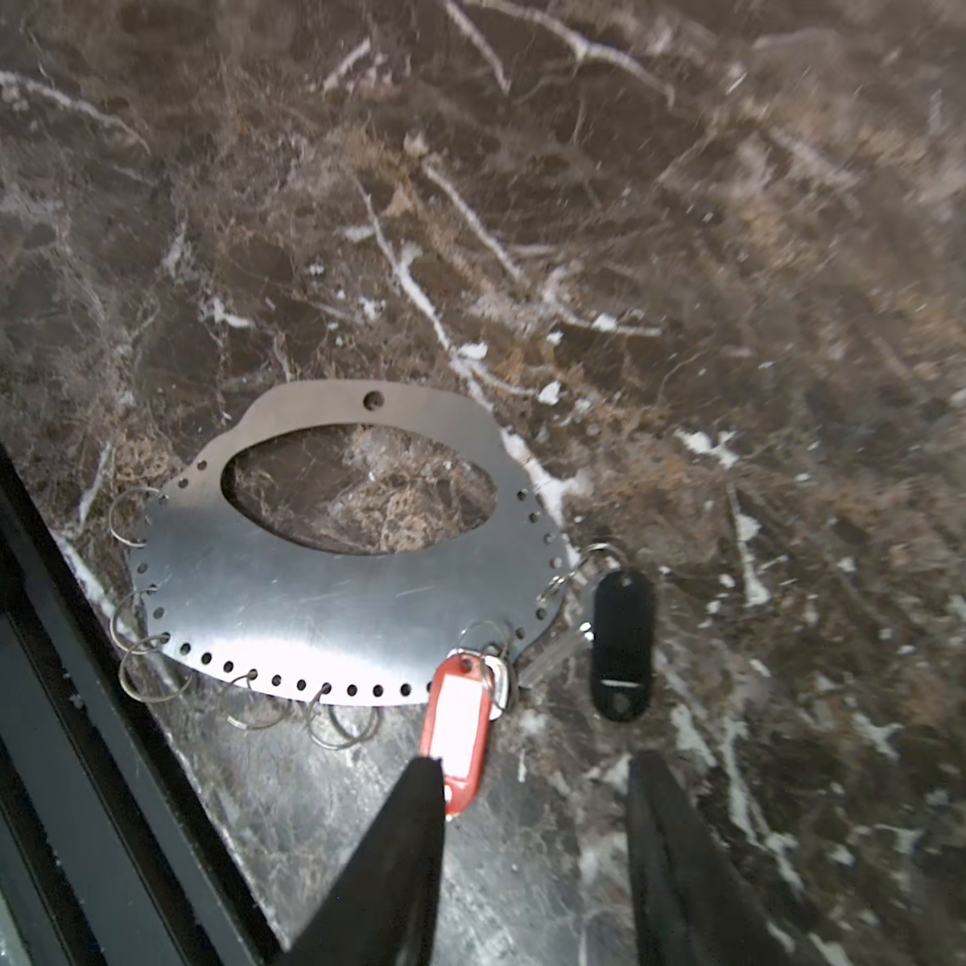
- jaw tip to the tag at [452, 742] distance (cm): 10.0
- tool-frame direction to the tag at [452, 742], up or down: down
